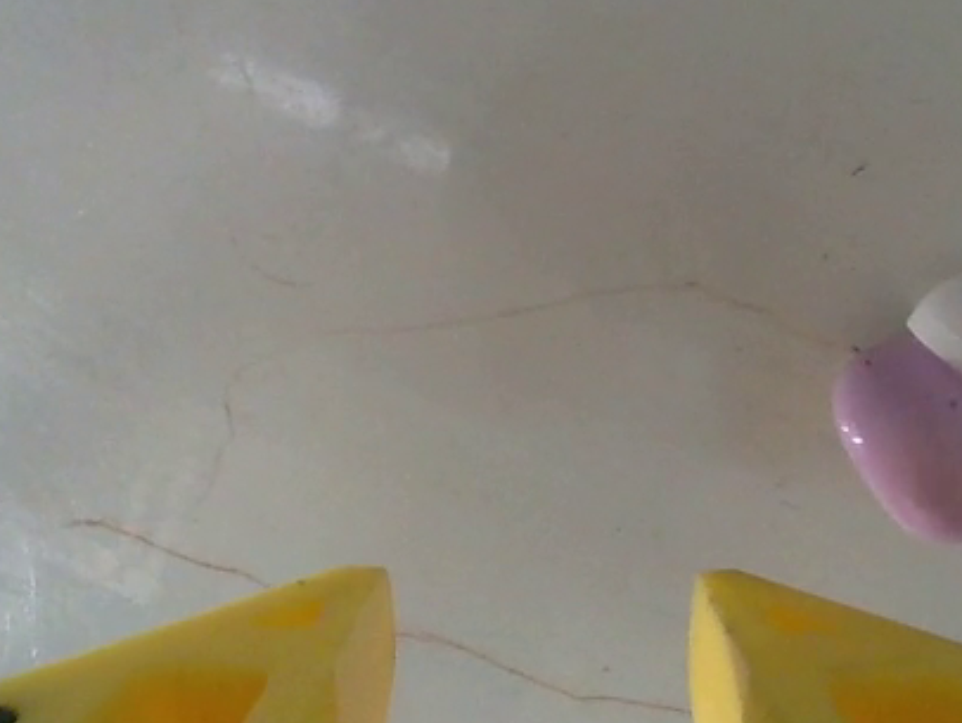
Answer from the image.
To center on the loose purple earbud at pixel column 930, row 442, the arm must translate right.
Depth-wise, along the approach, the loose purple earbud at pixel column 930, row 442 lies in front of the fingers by 0.8 centimetres.
